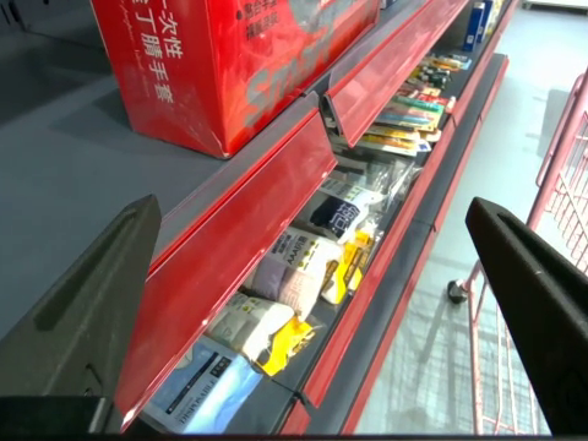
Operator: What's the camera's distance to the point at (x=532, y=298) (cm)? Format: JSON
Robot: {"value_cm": 9.5}
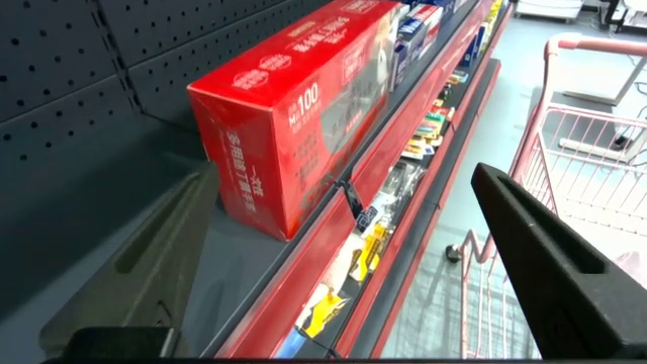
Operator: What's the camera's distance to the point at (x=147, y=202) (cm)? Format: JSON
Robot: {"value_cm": 31.2}
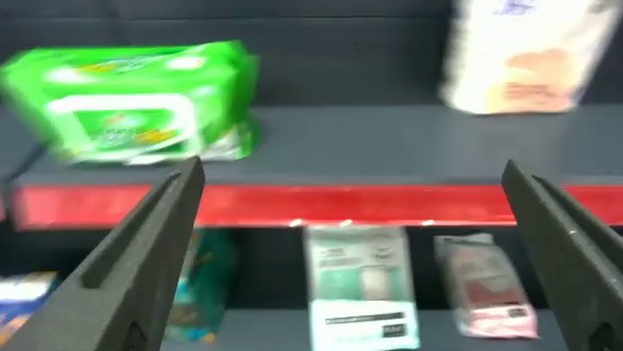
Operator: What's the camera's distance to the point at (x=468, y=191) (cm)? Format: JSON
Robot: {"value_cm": 35.4}
